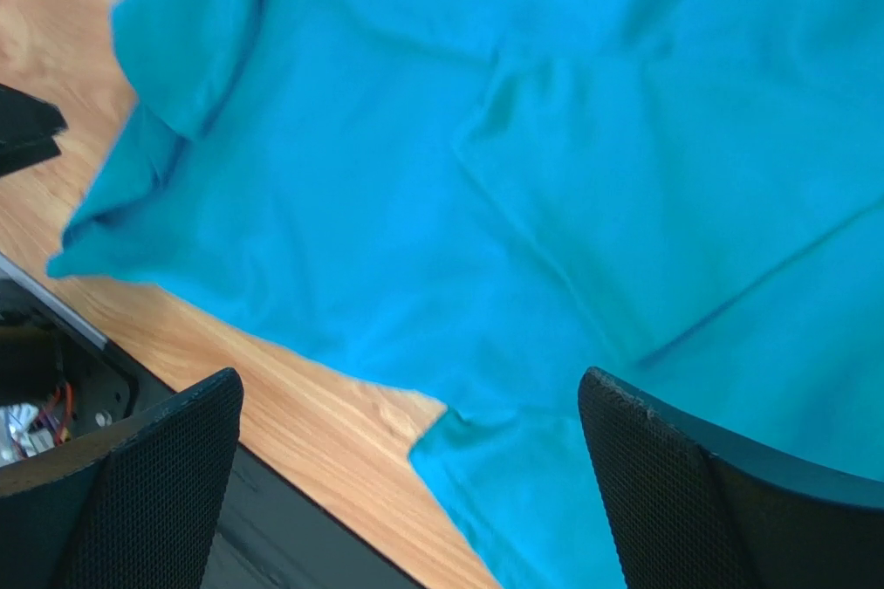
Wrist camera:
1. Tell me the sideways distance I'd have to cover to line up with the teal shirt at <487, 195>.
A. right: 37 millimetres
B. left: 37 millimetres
A
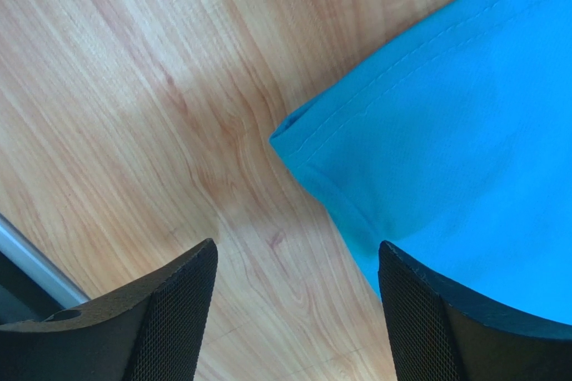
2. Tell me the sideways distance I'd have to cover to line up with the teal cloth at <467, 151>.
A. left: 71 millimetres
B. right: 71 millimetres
B
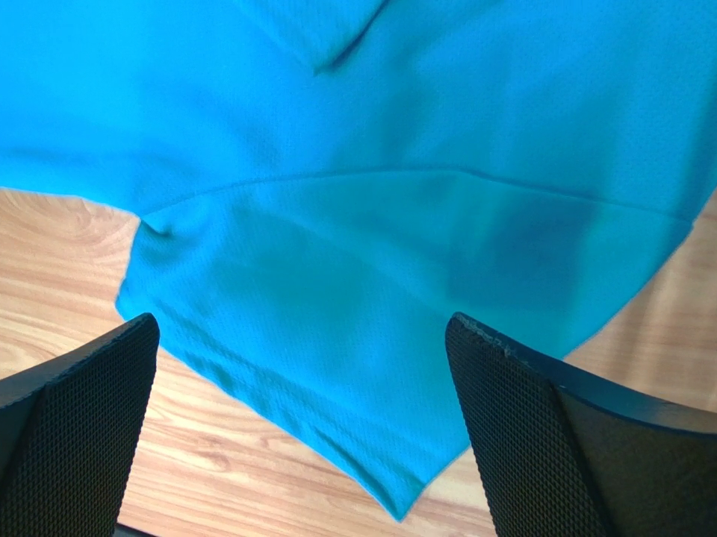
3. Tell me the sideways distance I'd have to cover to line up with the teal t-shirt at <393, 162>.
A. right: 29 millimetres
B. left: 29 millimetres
A
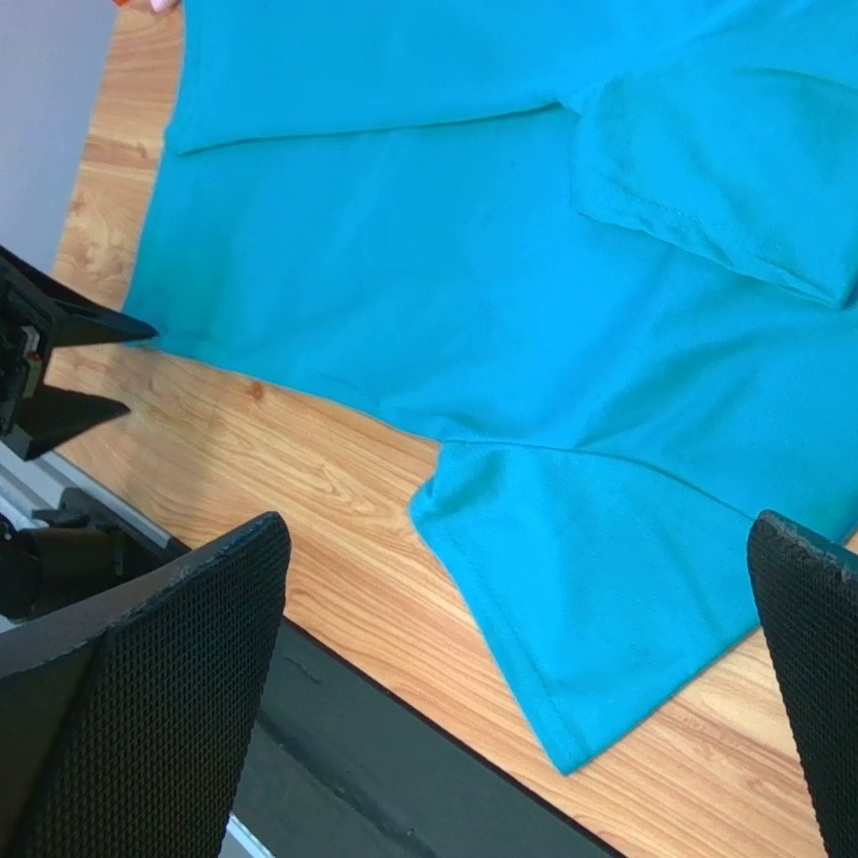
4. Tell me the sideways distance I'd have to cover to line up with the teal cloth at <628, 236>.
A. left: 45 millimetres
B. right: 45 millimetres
B
